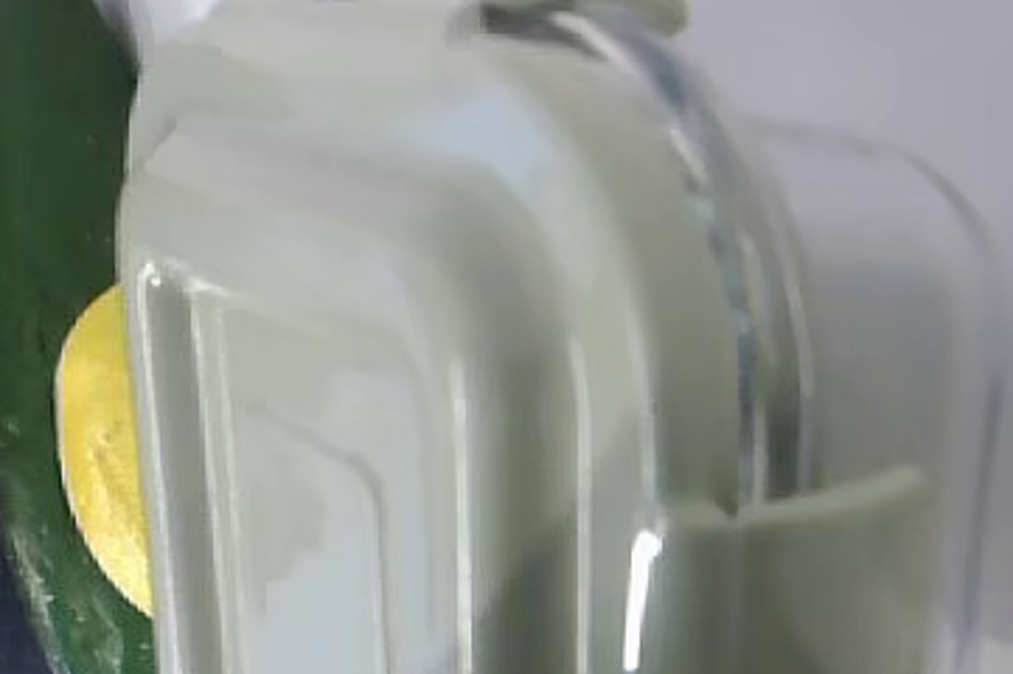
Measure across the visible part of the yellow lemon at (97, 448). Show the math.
Real span ≈ 4.7 cm
Opposite edges: (84, 313), (111, 578)
Apparent span = √((111 - 84)² + (578 - 313)²) = 266 px
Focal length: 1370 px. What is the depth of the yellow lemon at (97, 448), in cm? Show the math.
Distance from the camera = focal length × real span / apparent span = 1370 × 4.7 / 266 = 24.2 cm
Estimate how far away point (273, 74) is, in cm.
12.0
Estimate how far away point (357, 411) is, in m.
0.111
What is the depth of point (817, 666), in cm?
9.4
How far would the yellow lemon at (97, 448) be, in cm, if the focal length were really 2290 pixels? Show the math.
Distance from the camera = focal length × real span / apparent span = 2290 × 4.7 / 266 = 40.5 cm
